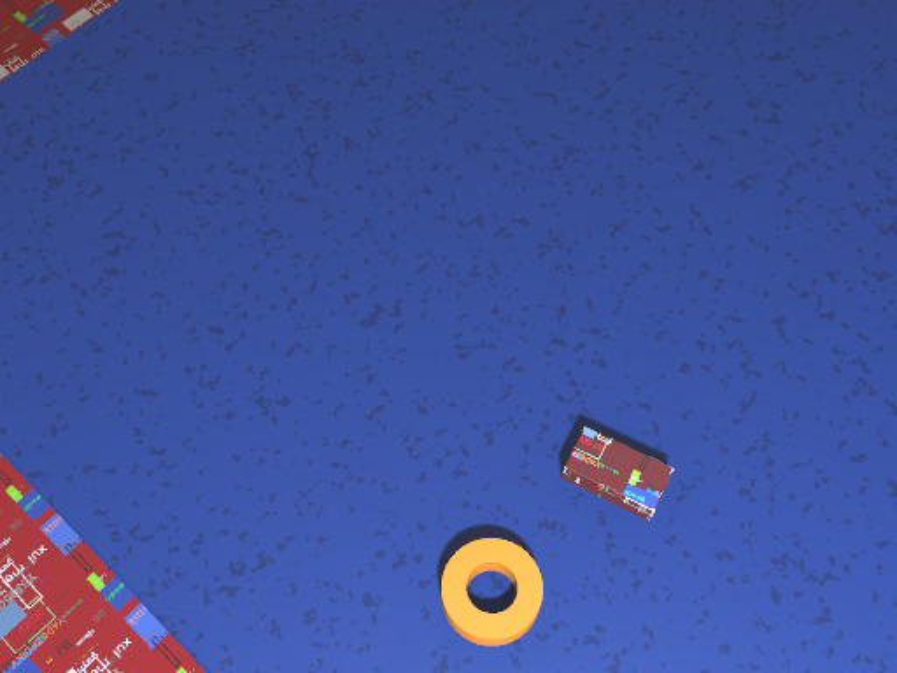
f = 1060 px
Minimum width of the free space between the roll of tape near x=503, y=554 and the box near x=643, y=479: 6.1 cm
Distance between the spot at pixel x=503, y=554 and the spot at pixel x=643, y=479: 10.4 cm
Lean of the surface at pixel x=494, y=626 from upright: 90 degrees
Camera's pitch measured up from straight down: 28 degrees
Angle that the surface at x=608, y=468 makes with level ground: 0 degrees
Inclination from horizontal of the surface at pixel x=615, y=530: 0 degrees
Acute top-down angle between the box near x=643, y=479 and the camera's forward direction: 61 degrees
